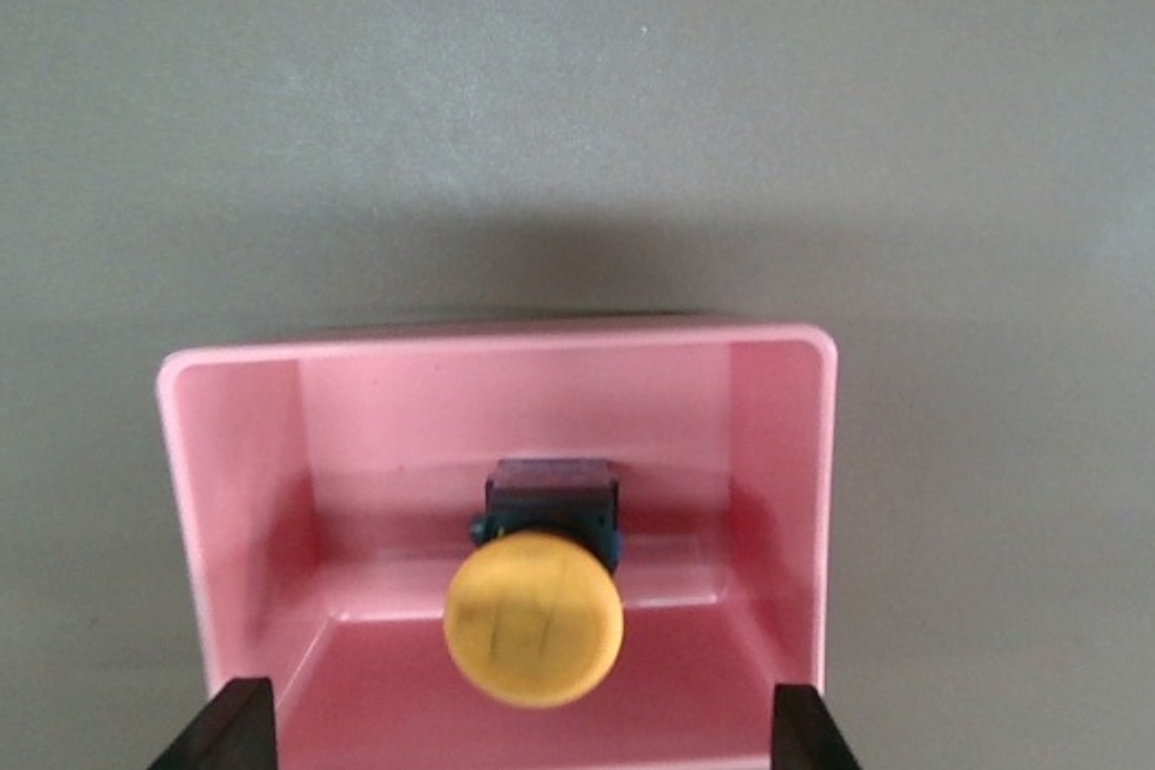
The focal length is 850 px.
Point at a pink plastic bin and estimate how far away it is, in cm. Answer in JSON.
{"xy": [331, 460], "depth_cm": 25.4}
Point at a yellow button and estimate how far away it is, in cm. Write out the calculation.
Pixel: (530, 600)
Opposite edges: (445, 620), (622, 620)
Apparent span = 622 - 445 = 177 px
Actual span ≈ 3.8 cm
Depth = focal length · actual span / apparent span = 850 · 3.8 / 177 = 18.2 cm
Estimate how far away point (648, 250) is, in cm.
24.6
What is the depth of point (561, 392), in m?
0.253
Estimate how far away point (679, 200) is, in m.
0.243
